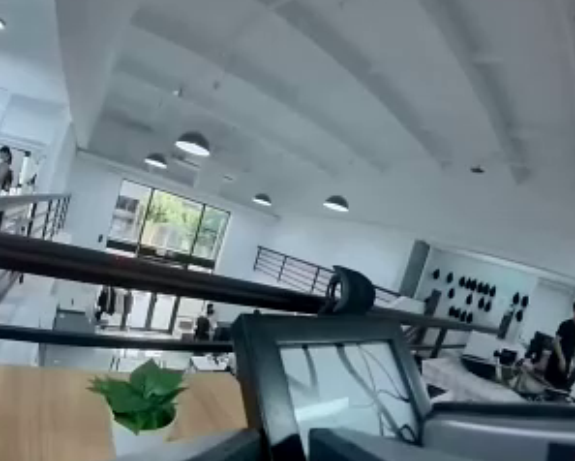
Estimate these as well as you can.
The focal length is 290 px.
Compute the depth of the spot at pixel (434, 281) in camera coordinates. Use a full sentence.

The spot at pixel (434, 281) has a depth from the camera of 5.9 meters.

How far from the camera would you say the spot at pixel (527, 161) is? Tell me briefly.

The depth of the spot at pixel (527, 161) is 3.9 meters.

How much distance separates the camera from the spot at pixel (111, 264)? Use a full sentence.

The distance between the camera and the spot at pixel (111, 264) comes out to 0.7 meters.

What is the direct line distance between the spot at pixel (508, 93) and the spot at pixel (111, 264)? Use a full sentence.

The estimated distance from the spot at pixel (111, 264) to the spot at pixel (508, 93) is 4.1 meters.

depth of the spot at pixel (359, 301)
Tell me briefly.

The depth of the spot at pixel (359, 301) is 1.0 meters.

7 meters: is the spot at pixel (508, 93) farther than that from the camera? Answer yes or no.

no

